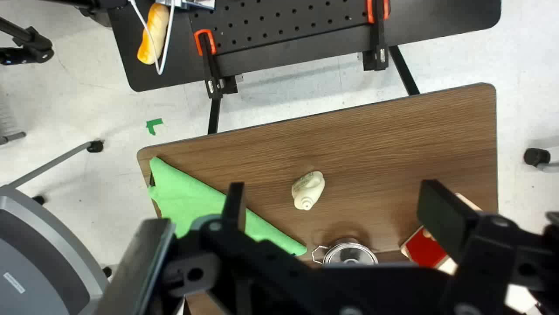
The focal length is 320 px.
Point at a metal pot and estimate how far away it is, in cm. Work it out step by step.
Location: (348, 253)
Opposite edges: (313, 250), (371, 251)
Size in the image = √((371 - 313)² + (251 - 250)²) = 58 px
True size ≈ 11.3 cm
Distance from the camera = focal length · true size / size in the image = 320 · 11.3 / 58 = 62.3 cm
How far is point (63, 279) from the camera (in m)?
1.01
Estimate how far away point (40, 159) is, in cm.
154.5
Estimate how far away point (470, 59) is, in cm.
114.7
